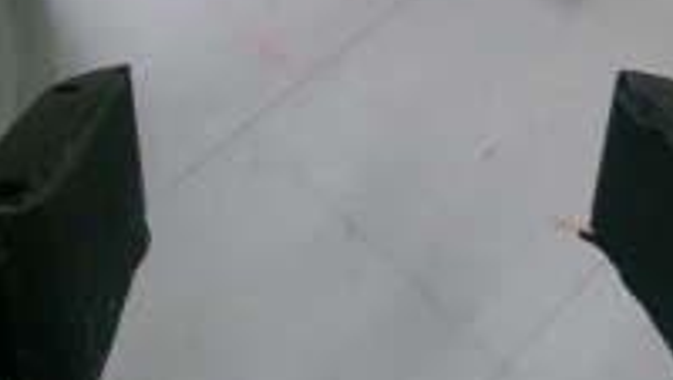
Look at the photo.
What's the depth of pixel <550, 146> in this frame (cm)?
It's roughly 19.7 cm from the lens.

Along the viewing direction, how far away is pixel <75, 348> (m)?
Roughly 0.081 m from the viewpoint.

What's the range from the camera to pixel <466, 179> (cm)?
Roughly 19.2 cm from the viewpoint.

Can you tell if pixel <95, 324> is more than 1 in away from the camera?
yes

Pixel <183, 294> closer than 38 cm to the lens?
yes

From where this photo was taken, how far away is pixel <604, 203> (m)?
I'd say 0.106 m.

